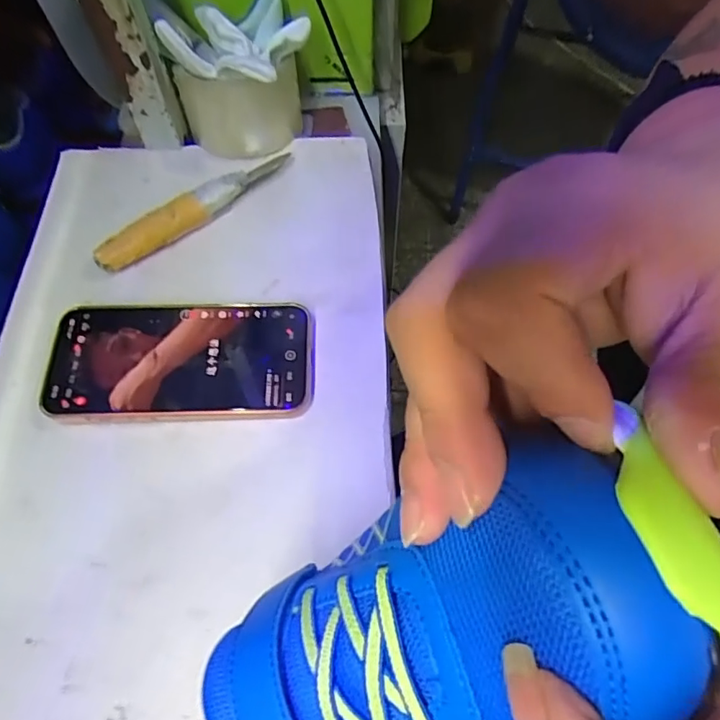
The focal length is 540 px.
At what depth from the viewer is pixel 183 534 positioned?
309 mm

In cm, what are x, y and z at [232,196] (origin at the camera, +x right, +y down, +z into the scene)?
(-9.7, -12.4, 40.9)

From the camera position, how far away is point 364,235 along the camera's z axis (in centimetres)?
41.6

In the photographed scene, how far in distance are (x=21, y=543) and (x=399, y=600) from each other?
0.838 feet

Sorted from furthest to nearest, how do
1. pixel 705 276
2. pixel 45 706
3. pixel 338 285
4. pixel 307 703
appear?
pixel 338 285 → pixel 45 706 → pixel 307 703 → pixel 705 276

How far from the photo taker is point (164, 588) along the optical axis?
0.29 m

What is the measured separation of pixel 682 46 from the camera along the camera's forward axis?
26.0 cm

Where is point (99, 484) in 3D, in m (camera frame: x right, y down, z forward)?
(-0.155, 0.074, 0.319)

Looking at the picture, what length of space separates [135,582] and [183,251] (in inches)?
8.70

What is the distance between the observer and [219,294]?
377mm

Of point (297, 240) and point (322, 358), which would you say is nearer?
point (322, 358)

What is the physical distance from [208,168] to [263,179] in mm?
54

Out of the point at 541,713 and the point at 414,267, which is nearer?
the point at 541,713

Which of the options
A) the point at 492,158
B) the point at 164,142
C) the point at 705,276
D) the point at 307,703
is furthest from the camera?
the point at 492,158

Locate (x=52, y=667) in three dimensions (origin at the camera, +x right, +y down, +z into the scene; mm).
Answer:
(-158, 158, 276)

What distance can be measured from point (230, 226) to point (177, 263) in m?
0.05

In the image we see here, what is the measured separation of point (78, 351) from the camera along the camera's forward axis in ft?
1.13

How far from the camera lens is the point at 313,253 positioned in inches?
15.66

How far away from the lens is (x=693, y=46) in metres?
0.26

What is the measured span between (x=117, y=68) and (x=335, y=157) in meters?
0.17

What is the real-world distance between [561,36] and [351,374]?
6.748ft

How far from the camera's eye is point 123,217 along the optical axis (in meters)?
0.42

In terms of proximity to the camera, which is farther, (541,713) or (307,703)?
(307,703)
